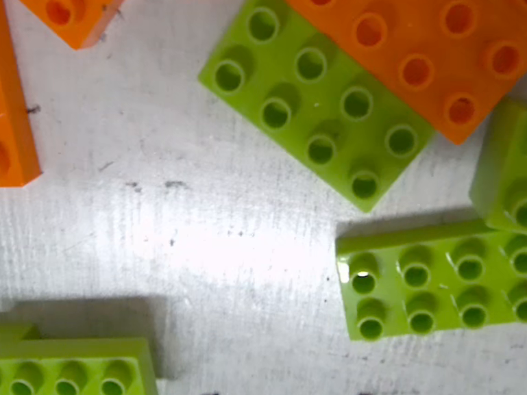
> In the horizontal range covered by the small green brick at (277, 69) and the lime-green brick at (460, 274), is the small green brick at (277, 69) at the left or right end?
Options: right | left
left
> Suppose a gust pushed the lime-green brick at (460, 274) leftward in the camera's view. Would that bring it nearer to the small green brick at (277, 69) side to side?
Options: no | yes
yes
